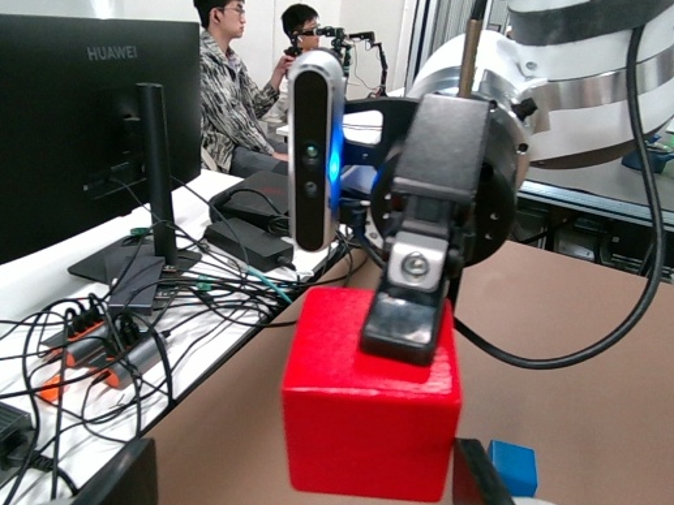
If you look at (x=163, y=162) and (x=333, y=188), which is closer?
(x=333, y=188)

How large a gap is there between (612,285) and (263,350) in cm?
76.8

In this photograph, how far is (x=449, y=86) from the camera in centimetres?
30.4

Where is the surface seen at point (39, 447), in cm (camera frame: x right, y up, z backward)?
(-32.8, -21.5, -55.1)

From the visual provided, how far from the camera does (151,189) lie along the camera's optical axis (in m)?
0.86

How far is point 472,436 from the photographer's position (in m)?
0.64

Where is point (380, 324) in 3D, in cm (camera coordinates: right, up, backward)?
(1.4, -2.3, -16.2)

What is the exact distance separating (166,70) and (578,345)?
2.864 ft

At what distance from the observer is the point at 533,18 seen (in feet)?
0.98

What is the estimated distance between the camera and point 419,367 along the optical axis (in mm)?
159

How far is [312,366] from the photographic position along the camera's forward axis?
16.2cm

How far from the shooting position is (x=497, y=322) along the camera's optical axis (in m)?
0.89

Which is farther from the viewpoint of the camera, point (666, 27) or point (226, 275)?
point (226, 275)

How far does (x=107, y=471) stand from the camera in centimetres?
12.7

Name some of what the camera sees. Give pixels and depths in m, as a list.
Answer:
- blue cube (515,467): 0.540 m

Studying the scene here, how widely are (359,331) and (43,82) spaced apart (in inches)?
27.93

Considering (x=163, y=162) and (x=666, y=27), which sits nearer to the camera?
(x=666, y=27)

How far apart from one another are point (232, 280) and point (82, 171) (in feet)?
0.95
